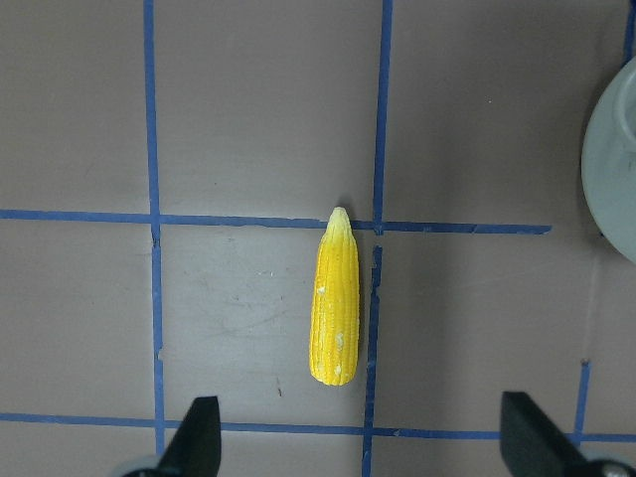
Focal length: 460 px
Along the gripper's pointing direction, would the corn seen at (x=335, y=302) lie beyond a 20 centimeters advance? yes
